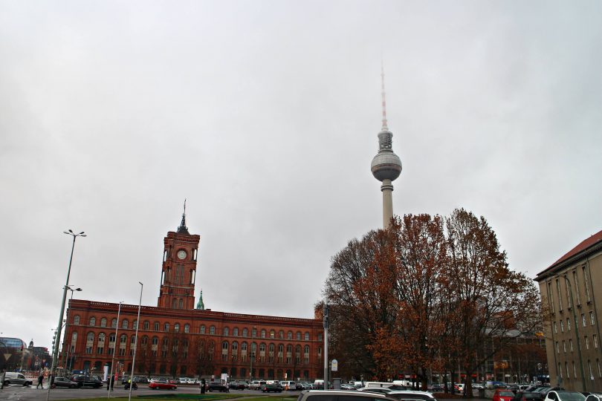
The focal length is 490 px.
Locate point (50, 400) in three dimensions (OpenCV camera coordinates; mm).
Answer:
(-16320, 13070, 32000)

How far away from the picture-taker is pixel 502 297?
123 feet

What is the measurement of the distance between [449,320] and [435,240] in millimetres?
6387

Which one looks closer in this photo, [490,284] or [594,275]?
[490,284]

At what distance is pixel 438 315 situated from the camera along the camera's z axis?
38312mm

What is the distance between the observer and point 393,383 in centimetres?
3938

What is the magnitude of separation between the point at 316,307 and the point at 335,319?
5.36 m

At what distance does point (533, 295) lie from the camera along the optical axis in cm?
3700

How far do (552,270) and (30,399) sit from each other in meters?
56.9

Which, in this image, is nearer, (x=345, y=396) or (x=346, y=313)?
(x=345, y=396)

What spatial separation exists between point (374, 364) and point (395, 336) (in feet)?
55.6

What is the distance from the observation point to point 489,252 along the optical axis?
3806cm

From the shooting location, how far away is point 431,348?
37344 millimetres

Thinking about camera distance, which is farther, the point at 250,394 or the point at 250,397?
the point at 250,394

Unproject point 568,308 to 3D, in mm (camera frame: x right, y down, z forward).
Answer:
(30375, 12294, 55750)

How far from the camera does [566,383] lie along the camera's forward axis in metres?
57.1

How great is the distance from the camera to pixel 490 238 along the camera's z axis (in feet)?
126

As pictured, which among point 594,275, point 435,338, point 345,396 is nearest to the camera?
point 345,396

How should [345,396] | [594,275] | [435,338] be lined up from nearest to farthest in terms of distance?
[345,396], [435,338], [594,275]

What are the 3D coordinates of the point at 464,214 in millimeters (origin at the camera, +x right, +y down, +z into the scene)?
(13411, 1130, 40312)

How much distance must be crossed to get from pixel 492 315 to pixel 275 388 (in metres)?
36.4

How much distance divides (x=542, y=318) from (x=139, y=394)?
33.5 m

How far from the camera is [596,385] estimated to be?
162ft
